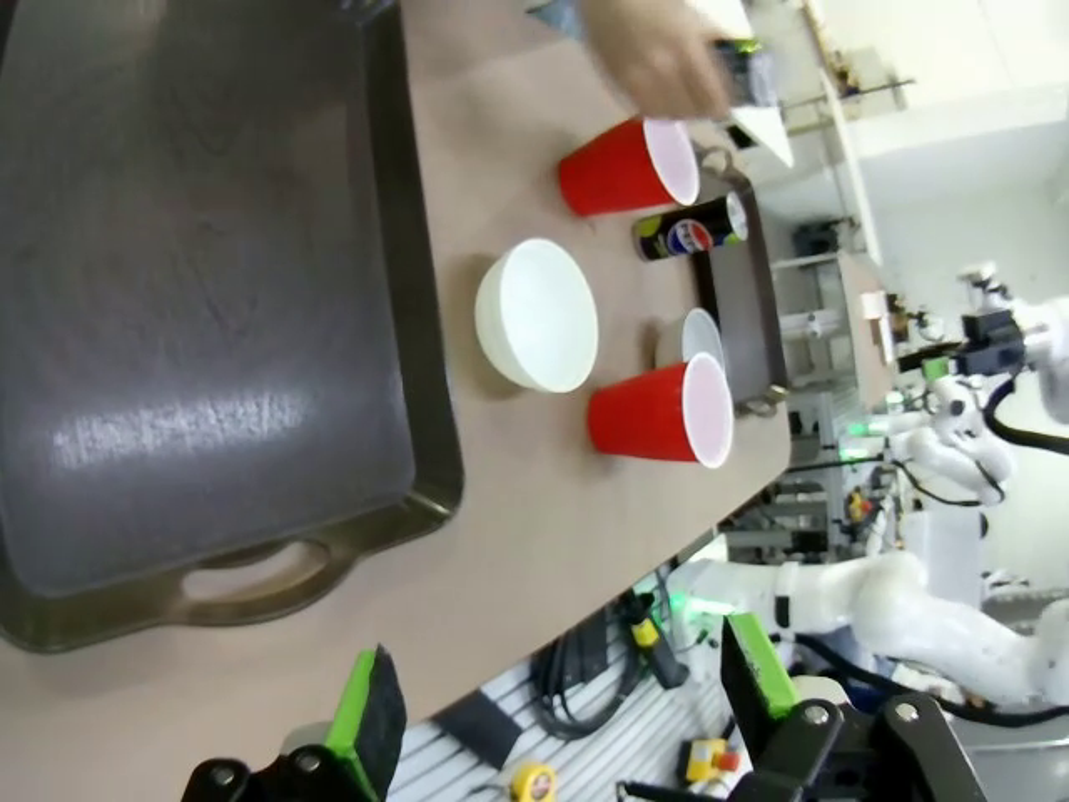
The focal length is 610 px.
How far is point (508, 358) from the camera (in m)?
0.408
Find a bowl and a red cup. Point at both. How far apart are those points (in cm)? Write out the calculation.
Bowl: pixel (537, 313), depth ≈ 43.6 cm
Red cup: pixel (640, 166), depth ≈ 45.0 cm
Difference in the image plane ≈ 15.0 cm
Depth difference = 45.0 - 43.6 = 1.4 cm
Straight-line distance = √(difference in the image plane² + depth difference²) = √(15.0² + 1.4²) = 15.1 cm
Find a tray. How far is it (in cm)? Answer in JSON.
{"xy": [224, 391], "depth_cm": 29.2}
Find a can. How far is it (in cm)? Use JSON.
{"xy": [714, 224], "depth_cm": 55.6}
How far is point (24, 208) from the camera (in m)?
0.205
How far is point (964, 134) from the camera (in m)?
2.787
